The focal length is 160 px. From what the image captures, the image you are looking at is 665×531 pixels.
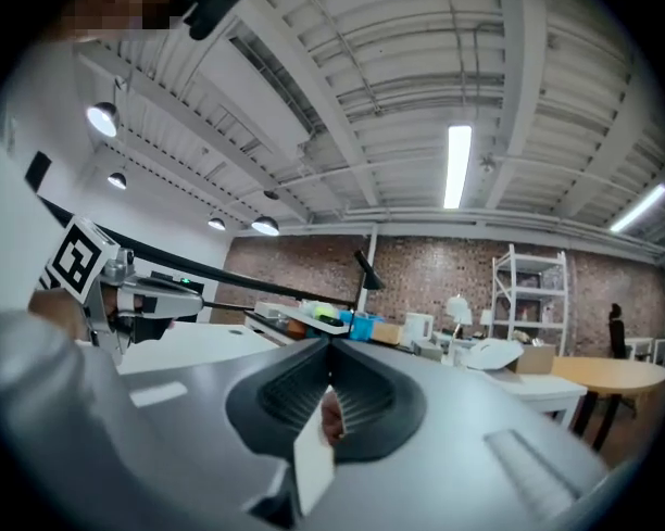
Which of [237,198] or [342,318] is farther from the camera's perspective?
[237,198]

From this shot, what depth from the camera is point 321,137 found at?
1904 mm

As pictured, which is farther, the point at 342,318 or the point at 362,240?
the point at 362,240

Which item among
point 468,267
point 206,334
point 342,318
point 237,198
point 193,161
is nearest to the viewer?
point 206,334

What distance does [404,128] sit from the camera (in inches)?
59.18

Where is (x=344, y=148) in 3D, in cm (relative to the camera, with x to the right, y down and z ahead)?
(15.8, -144.2, 175.0)

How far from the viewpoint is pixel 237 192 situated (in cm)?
376.2

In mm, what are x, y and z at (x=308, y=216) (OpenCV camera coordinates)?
(-628, -1259, 4078)

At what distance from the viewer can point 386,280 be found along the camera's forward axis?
285.7cm

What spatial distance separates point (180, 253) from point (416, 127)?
6.524 meters

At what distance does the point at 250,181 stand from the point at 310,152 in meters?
1.828

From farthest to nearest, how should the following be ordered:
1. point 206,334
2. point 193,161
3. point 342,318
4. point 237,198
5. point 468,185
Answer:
point 237,198 → point 193,161 → point 468,185 → point 342,318 → point 206,334

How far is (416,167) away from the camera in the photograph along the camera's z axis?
202.6 cm

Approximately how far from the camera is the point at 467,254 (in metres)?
2.286

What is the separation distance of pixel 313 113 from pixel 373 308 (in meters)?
3.068

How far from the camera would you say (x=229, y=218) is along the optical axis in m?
5.373

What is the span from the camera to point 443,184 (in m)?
2.130

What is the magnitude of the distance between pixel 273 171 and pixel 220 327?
311.5 centimetres

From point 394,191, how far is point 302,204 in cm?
218.6

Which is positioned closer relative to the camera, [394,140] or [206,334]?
[206,334]

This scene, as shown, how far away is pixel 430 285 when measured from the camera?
247.3 centimetres

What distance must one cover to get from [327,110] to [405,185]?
5.658 ft

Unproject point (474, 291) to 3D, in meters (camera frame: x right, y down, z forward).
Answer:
(2.230, 0.422, 2.107)
